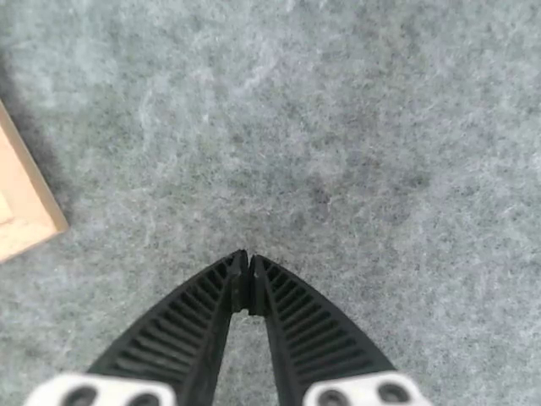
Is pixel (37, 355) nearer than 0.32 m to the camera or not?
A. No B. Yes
B
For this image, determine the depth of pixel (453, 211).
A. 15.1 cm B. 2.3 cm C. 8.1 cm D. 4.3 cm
A
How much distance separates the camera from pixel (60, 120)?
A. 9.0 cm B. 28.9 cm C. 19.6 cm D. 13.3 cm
D
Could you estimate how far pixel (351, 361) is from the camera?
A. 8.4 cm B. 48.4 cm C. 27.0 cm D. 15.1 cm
A
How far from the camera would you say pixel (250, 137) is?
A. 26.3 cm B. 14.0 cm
B
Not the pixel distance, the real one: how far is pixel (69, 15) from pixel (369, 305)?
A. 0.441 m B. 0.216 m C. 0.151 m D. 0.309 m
C
